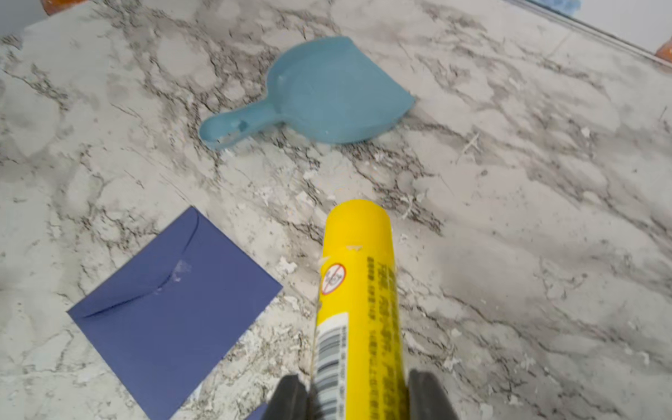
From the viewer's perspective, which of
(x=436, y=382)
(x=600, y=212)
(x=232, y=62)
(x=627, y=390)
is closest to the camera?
(x=436, y=382)

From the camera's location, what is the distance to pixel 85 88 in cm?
40.9

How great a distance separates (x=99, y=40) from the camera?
0.452 m

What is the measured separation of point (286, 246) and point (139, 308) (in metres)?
0.114

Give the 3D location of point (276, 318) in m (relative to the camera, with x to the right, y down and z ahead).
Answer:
(-0.042, 0.072, 0.276)

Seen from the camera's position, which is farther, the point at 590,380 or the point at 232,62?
the point at 232,62

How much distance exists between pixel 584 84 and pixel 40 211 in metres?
0.539

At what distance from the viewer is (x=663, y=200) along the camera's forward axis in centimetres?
31.2

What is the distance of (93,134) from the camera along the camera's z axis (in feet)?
1.228

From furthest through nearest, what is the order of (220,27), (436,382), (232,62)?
(220,27) → (232,62) → (436,382)

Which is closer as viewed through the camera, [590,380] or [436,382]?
[436,382]

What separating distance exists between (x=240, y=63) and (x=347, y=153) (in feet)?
0.580

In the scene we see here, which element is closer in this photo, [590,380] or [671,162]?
[590,380]

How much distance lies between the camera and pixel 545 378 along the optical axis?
248 millimetres

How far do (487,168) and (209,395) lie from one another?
0.277 m

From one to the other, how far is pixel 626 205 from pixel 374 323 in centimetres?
32.9

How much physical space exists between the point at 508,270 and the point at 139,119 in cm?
37.0

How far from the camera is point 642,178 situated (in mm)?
324

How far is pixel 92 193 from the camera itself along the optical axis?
33.9 centimetres

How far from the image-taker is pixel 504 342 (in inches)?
10.25

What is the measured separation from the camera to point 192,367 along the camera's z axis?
0.261m

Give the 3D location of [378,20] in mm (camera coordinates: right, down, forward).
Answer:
(54, -223, 458)

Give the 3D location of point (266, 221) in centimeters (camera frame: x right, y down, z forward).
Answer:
(-5.8, 0.8, 31.7)
